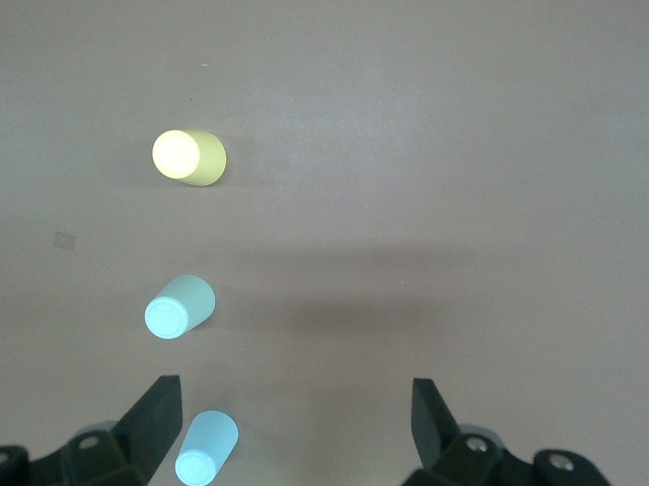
Is the yellow cup near (188, 156) narrow enough to fit between gripper fingers opened all the way to 2.9 cm?
[A] No
[B] Yes
-> A
Up or down in the image: which way must the yellow cup near (188, 156) move to reach the light blue cup near (186, 303)?
[A] up
[B] down
-> B
Is the light blue cup near (186, 303) narrow enough to fit between gripper fingers opened all the way to 10 cm?
[A] No
[B] Yes
-> B
To be centred horizontally in the shot, must the light blue cup near (186, 303) move to the right or to the left?
[A] right
[B] left
-> A
